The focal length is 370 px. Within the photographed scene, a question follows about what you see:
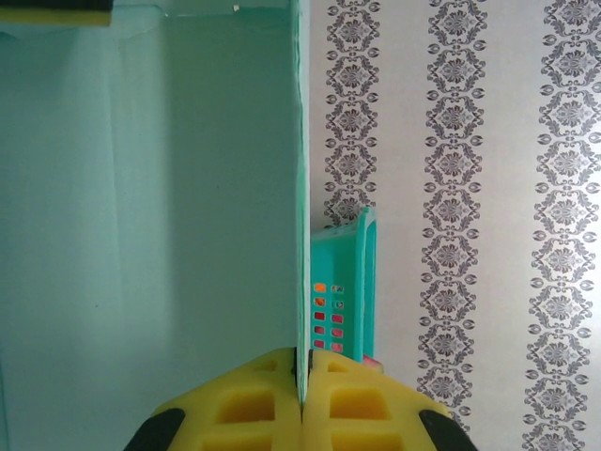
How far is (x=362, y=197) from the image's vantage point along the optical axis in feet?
1.652

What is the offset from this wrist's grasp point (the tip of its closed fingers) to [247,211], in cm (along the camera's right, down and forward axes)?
(-1.8, -4.1, 2.9)

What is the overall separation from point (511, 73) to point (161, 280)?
1.637ft

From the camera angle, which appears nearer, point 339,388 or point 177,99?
point 339,388

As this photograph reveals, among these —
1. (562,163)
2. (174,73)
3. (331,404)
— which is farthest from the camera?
(562,163)

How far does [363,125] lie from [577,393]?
17.13 inches

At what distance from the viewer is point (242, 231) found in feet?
0.405

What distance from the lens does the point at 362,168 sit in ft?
1.646

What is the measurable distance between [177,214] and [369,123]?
0.418m

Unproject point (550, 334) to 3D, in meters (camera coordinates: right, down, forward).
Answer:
(0.316, 0.133, 0.462)

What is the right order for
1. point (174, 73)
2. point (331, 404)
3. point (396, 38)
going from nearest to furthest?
point (331, 404)
point (174, 73)
point (396, 38)

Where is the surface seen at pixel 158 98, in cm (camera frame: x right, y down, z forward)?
(-4.7, -4.3, 12.1)

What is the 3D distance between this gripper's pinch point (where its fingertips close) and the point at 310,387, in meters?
0.023

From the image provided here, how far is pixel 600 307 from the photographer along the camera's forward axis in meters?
0.448

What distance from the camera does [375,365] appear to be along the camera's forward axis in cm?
35.8

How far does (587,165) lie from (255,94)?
48.6 centimetres

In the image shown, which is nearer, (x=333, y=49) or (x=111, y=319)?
(x=111, y=319)

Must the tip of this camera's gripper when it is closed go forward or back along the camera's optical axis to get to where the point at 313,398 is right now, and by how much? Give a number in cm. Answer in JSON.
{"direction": "back", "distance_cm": 2.6}

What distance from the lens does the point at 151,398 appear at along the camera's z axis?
13.0cm

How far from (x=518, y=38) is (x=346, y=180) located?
274 millimetres

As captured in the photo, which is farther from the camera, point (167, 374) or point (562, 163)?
point (562, 163)

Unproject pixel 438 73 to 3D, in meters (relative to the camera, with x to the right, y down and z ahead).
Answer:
(0.178, -0.201, 0.475)

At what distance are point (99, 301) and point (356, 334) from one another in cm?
17.0

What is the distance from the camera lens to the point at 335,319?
26.4 cm

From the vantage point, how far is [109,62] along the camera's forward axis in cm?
11.8

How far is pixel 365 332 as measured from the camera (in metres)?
0.500

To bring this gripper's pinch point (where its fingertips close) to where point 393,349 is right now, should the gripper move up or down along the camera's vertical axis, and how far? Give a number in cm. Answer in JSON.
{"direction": "down", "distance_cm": 13.0}
